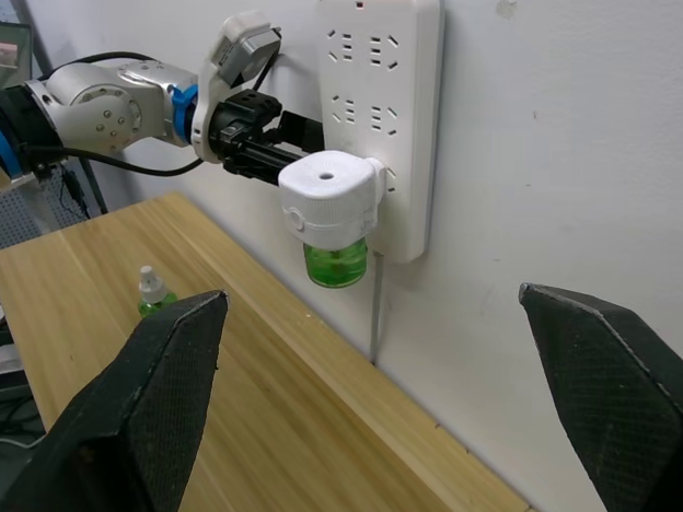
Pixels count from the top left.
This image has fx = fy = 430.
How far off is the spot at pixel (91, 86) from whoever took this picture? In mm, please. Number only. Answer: 297
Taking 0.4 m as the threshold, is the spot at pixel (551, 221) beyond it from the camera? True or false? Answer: False.
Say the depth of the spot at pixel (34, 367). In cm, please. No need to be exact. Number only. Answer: 46
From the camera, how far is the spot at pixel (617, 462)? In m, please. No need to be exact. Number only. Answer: 0.07
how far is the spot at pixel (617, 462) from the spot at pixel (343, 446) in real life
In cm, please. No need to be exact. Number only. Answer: 36
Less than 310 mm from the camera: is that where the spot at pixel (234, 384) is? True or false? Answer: False.
